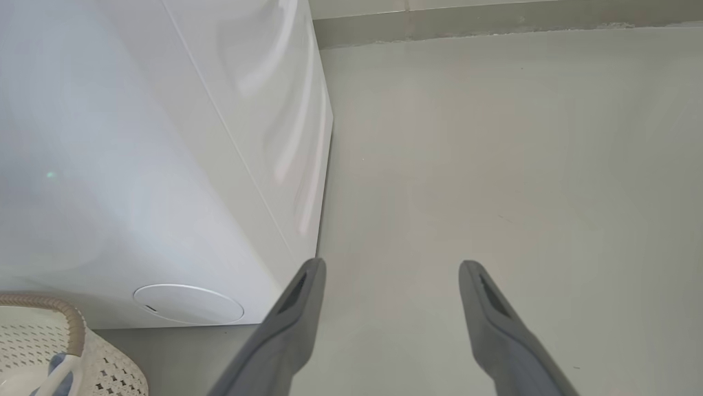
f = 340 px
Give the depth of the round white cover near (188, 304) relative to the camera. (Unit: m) 0.362 meters
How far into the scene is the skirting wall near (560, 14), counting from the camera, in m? 0.772 meters
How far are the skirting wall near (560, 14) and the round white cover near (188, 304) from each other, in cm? 96.2 centimeters
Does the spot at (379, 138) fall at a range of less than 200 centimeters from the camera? yes
